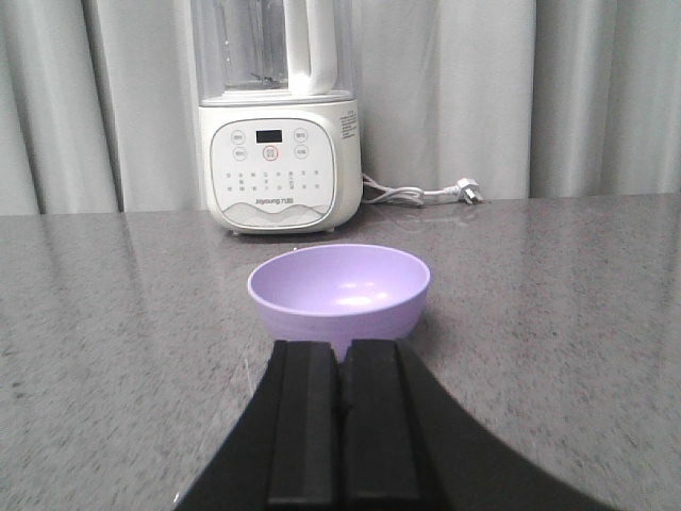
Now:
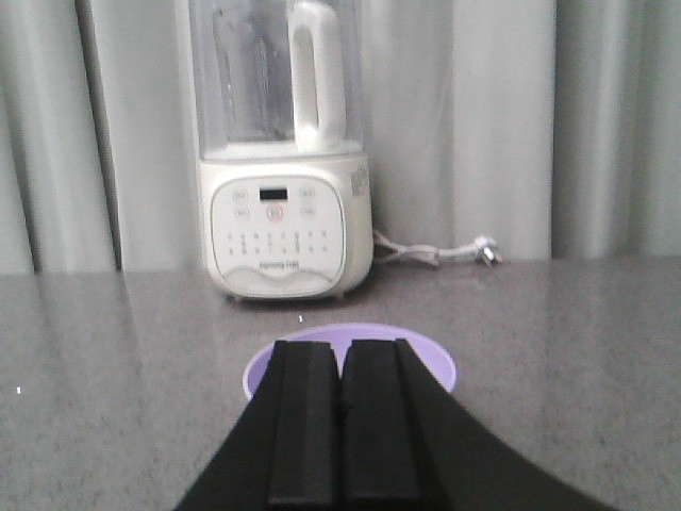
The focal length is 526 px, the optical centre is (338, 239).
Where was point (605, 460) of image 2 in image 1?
[554, 352]
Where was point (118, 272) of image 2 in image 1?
[121, 212]
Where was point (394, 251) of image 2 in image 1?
[382, 192]
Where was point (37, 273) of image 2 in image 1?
[42, 213]
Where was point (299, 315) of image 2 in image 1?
[293, 246]
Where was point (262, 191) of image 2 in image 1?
[258, 133]
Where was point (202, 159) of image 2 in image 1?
[201, 104]
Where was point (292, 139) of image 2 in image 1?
[285, 86]
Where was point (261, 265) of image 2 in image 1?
[258, 201]
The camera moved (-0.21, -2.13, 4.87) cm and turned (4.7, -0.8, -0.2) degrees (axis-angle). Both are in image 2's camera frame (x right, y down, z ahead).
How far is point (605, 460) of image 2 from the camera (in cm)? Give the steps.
Same point in image 1: (554, 352)
Lens distortion: small
Corrected for the turn = (554, 352) rotated by (-4.7, 0.8, 0.2) degrees = (567, 400)
Parallax in y = 400 - 460 = -60 px
Pixels from centre = 400 - 239 = 161 px
Depth = (focal length × move down - pixels from centre × move ahead) / parallax = (526 × (-2.13) - 161 × 4.87) / (-60) = (-1120.38 - 784.07) / (-60) = -1904.45 / (-60) = 31.7 cm
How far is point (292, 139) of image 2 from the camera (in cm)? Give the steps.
Same point in image 1: (285, 86)
Lens distortion: small
Corrected for the turn = (285, 86) rotated by (-4.7, 0.8, 0.2) degrees = (294, 132)
Parallax in y = 132 - 139 = -7 px, too small to triangulate
Estimated depth ≈ 62.7 cm
